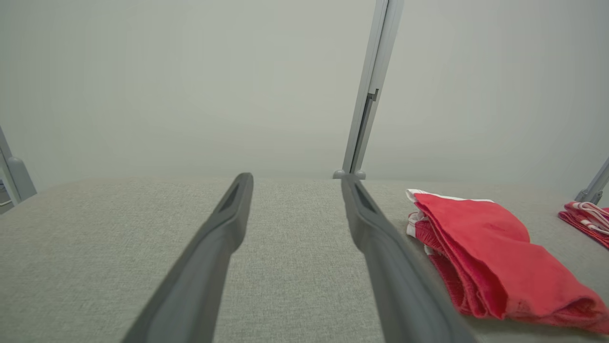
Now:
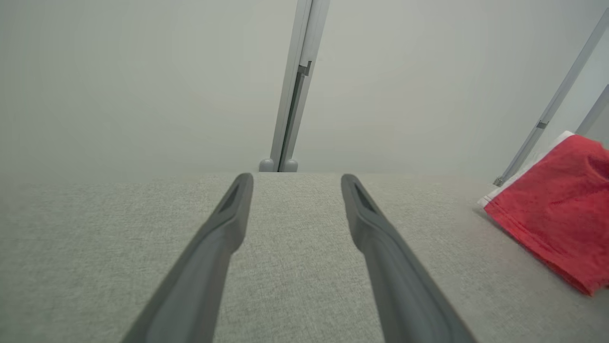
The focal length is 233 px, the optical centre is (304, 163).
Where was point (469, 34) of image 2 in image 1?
[532, 50]
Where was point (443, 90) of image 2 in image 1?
[508, 104]
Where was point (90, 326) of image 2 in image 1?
[281, 248]
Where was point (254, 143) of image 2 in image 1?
[330, 156]
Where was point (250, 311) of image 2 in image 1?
[357, 251]
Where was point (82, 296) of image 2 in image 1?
[271, 236]
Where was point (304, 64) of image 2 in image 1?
[372, 91]
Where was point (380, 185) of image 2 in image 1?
[440, 190]
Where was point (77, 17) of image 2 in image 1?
[217, 72]
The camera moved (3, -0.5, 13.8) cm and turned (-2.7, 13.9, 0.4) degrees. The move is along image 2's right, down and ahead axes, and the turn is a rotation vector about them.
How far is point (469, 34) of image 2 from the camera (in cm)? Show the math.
Match in image 1: (532, 50)
Lens distortion: too large to triangulate
Estimated depth ≈ 64.7 cm
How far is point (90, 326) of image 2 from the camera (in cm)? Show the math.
Match in image 1: (281, 248)
Lens distortion: too large to triangulate
Estimated depth ≈ 12.3 cm
